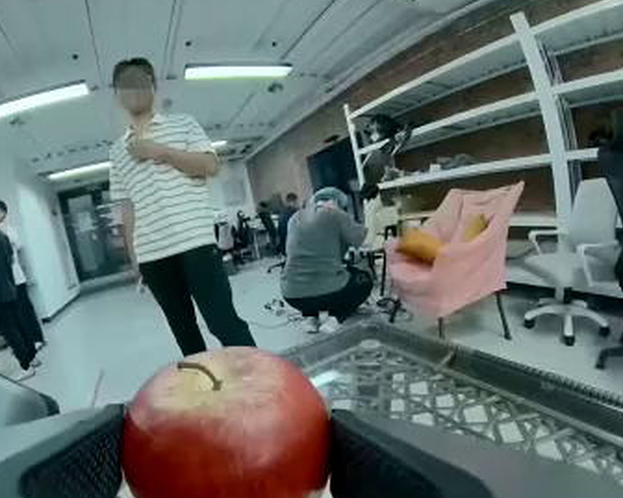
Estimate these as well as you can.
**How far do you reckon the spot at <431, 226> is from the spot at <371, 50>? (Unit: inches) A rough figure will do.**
113

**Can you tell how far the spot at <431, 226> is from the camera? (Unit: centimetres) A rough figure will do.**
205

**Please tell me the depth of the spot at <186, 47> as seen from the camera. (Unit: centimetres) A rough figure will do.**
249

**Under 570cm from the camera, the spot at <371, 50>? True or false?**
True

